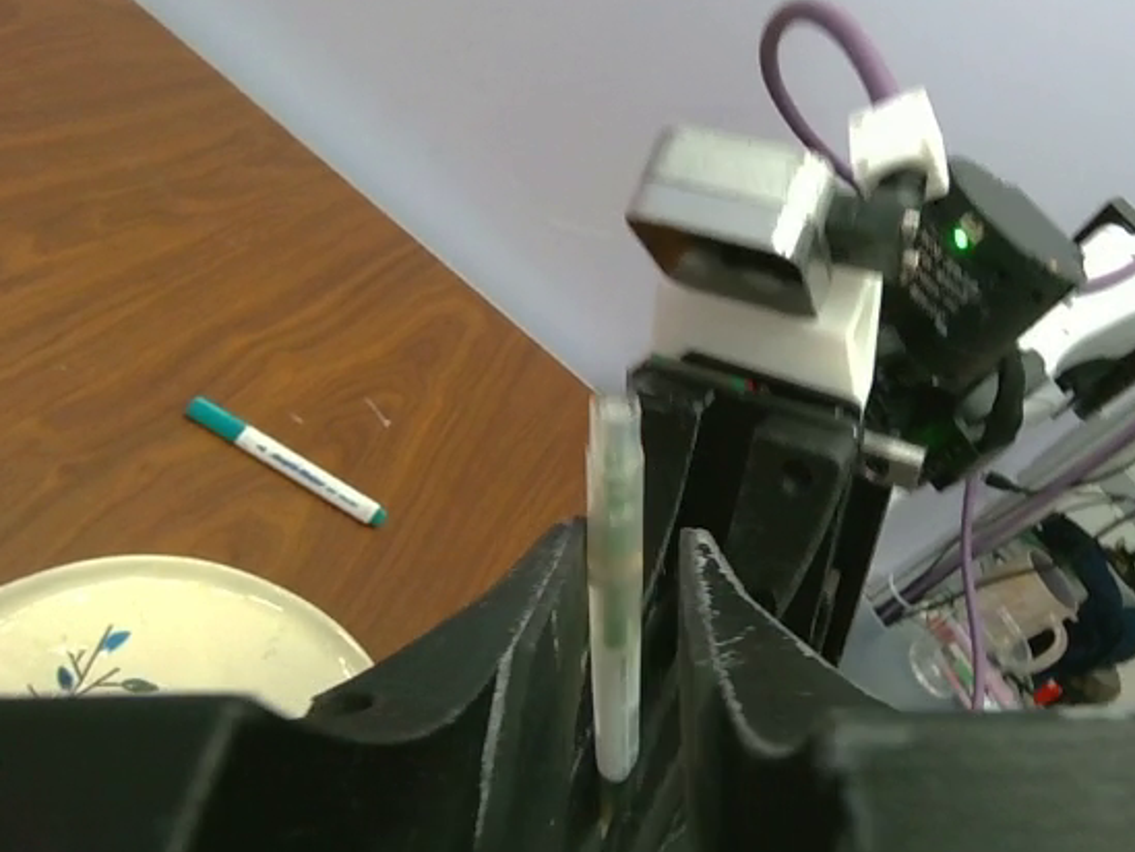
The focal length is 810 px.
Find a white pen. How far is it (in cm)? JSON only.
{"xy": [203, 412], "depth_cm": 44.3}
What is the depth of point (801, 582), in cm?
18.8
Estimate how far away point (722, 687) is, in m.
0.081
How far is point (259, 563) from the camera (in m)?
0.415
